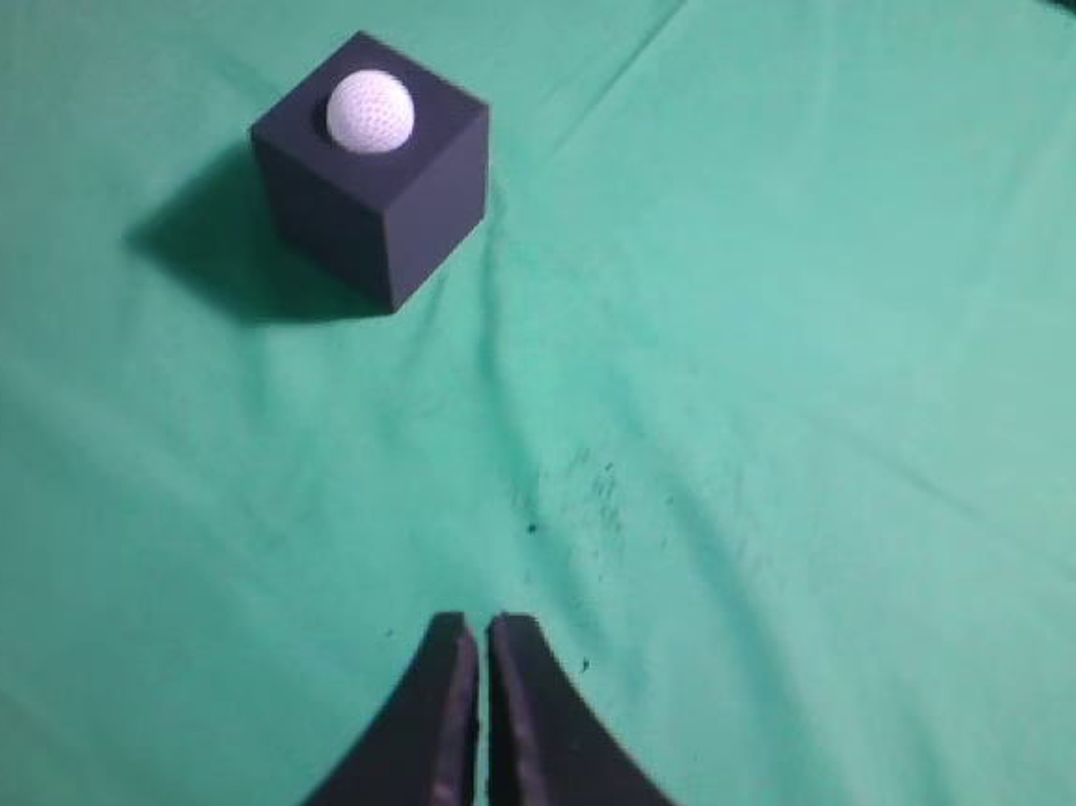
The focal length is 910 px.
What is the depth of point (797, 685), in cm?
38.9
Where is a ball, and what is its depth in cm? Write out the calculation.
Position in the image: (370, 112)
Edges: (327, 111), (413, 111)
Apparent size = 413 - 327 = 86 px
True size ~ 3.8 cm
Depth = focal length * true size / apparent size = 910 * 3.8 / 86 = 40.2 cm
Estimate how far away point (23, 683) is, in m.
0.382
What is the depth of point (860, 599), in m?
0.408
